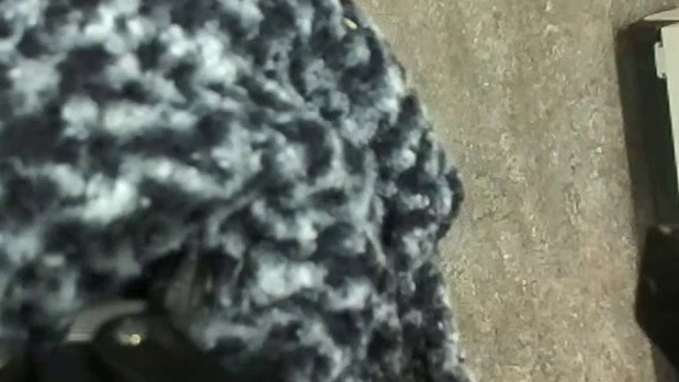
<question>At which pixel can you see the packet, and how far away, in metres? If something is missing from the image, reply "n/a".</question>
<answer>n/a</answer>
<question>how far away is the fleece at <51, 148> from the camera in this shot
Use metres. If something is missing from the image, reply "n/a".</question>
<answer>~0.12 m</answer>
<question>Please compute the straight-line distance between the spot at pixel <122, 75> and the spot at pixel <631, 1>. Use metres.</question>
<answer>~1.35 m</answer>
